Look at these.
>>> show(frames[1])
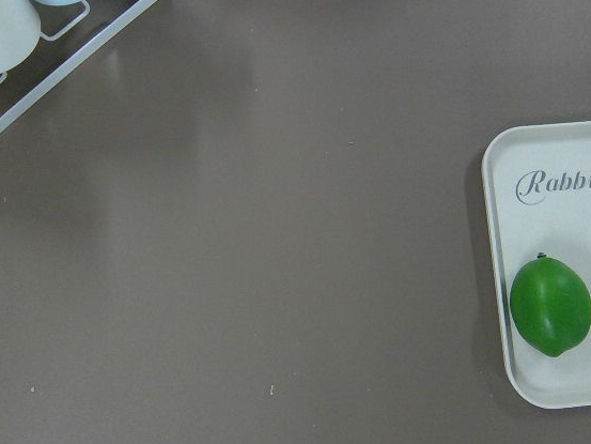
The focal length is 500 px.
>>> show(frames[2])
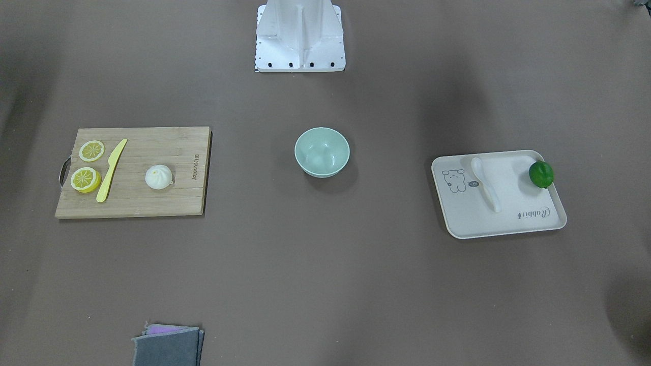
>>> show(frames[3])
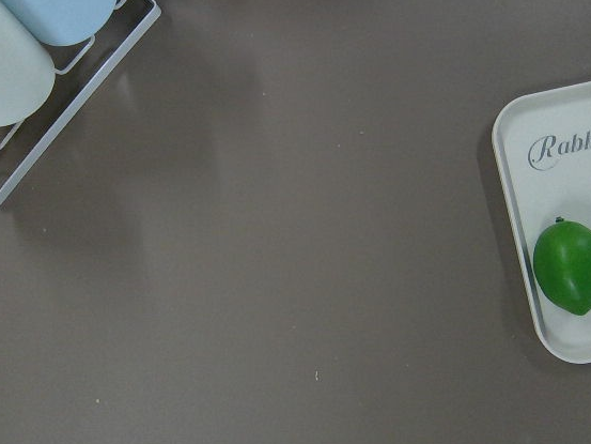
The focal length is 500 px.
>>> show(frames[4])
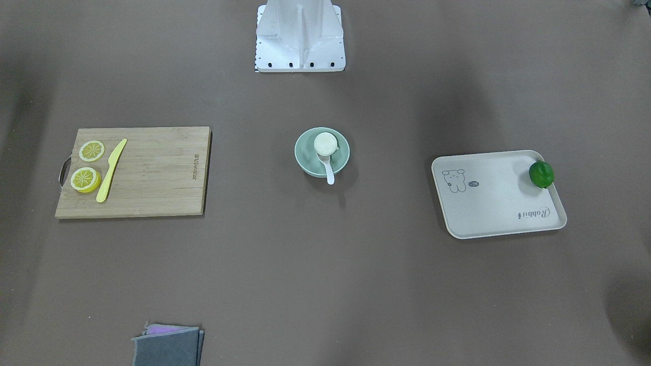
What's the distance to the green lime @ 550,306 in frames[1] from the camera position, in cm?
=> roughly 35.5 centimeters
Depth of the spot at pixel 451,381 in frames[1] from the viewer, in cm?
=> roughly 39.4 centimeters
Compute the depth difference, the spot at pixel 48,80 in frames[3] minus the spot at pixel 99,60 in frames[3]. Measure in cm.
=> roughly -8.1 centimeters
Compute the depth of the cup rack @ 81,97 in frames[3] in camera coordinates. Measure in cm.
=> roughly 42.8 centimeters
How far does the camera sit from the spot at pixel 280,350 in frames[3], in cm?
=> roughly 42.1 centimeters
